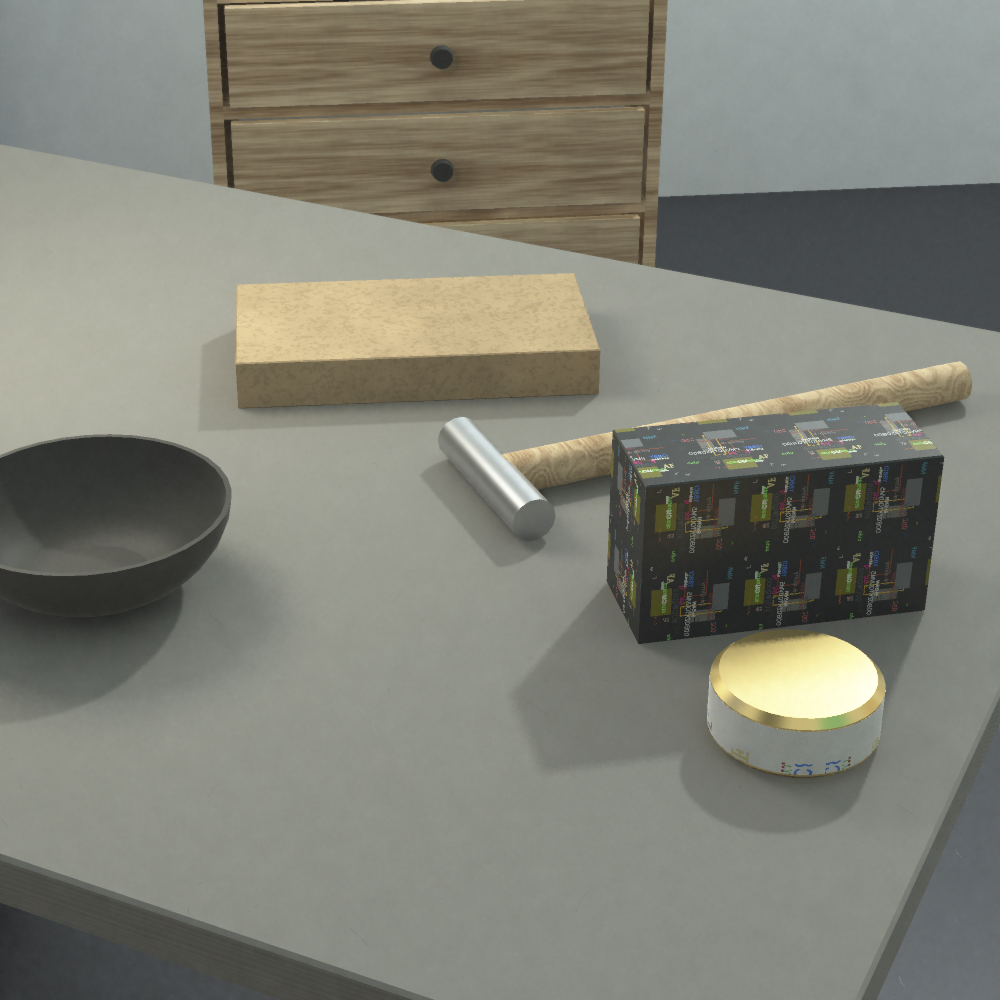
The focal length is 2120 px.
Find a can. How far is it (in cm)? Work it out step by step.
Location: (795, 703)
Edge pixels: (708, 693), (882, 714)
Size in pixels = sqrt((882 - 708)**2 + (714 - 693)**2) = 175 px
True size ~ 8.3 cm
Distance from the camera = focal length * true size / size in pixels = 2120 * 8.3 / 175 = 100.5 cm
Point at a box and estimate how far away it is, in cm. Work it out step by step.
Location: (771, 521)
Edge pixels: (608, 538), (937, 506)
Size in pixels = sqrt((937 - 608)**2 + (538 - 506)**2) = 331 px
True size ~ 17.5 cm
Distance from the camera = focal length * true size / size in pixels = 2120 * 17.5 / 331 = 112.1 cm
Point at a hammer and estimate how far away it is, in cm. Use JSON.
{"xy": [592, 454], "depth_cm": 125.2}
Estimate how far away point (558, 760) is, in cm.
102.4
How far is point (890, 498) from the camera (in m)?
1.10
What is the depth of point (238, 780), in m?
1.01
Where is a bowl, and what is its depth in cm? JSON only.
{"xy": [105, 522], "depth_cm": 120.1}
